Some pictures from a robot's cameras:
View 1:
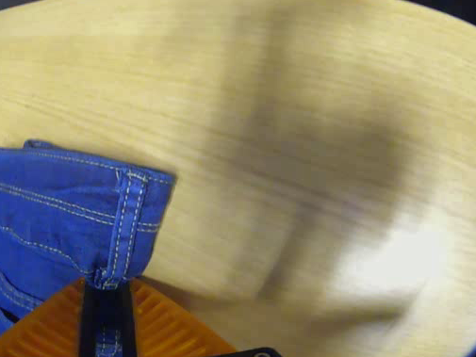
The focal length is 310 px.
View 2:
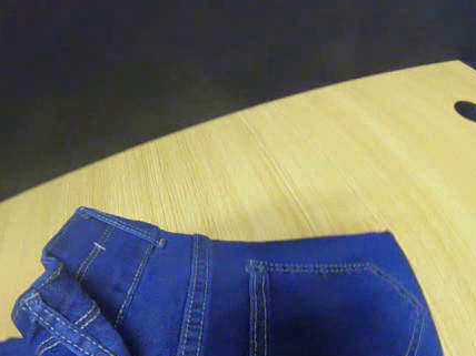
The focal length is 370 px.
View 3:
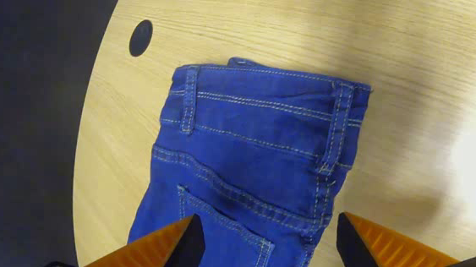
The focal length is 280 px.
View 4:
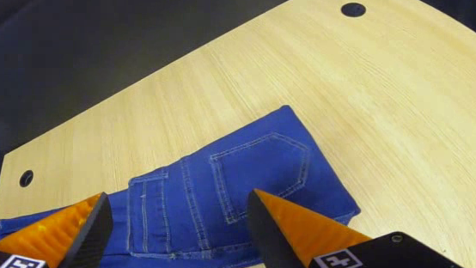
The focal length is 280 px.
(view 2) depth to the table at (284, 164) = 39 centimetres.
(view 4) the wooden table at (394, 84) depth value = 36 centimetres.
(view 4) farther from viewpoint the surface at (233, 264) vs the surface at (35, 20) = The surface at (35, 20).
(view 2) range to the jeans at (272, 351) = 18 centimetres.
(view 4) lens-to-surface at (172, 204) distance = 33 centimetres.
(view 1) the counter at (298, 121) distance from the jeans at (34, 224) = 14 centimetres.
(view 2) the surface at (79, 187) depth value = 45 centimetres.
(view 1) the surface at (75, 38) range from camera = 16 centimetres.
